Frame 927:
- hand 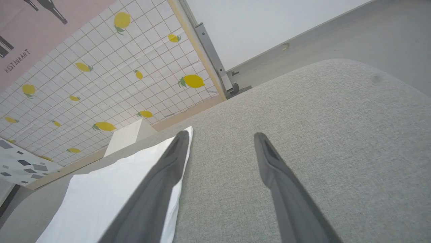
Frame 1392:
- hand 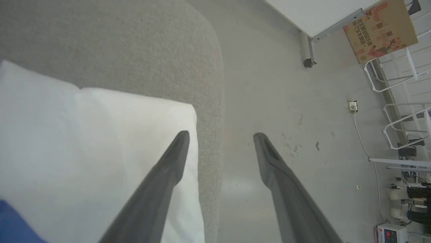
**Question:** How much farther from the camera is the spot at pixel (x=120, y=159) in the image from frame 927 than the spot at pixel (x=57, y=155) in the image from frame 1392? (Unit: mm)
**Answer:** 254 millimetres

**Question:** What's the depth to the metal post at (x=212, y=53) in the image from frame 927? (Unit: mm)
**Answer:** 892 millimetres

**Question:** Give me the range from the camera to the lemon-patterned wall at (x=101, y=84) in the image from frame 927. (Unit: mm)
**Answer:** 784 millimetres

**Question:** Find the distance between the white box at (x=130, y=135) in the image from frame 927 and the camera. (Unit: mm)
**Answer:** 892 millimetres

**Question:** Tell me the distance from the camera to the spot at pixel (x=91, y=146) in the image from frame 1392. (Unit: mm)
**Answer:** 144 millimetres

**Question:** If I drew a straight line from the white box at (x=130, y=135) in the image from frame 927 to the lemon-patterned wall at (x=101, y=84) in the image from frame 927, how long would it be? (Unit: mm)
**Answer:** 288 millimetres

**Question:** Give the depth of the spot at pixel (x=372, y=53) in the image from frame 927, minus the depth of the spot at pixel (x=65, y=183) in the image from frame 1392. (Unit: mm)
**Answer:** 558 millimetres

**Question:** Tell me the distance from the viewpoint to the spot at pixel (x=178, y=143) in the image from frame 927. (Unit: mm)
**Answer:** 97 millimetres

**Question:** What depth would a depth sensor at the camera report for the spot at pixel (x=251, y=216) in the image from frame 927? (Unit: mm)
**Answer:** 186 millimetres

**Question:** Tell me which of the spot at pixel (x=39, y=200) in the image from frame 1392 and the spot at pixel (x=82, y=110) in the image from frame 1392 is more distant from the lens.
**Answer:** The spot at pixel (x=82, y=110) in the image from frame 1392

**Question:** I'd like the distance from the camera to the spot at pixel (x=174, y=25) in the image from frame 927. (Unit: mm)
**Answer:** 652 millimetres

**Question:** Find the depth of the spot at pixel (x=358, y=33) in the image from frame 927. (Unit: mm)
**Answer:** 808 millimetres

